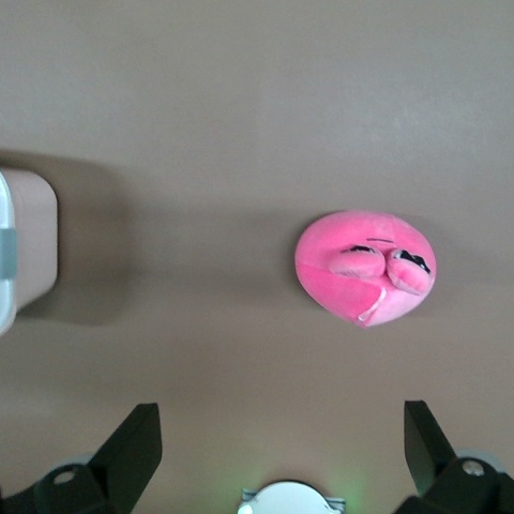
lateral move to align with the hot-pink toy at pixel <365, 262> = 7.3 centimeters right
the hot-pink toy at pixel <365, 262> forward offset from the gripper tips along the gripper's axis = 28.6 centimeters
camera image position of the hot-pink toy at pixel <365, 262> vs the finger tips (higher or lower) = higher
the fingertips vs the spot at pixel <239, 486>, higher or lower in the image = higher
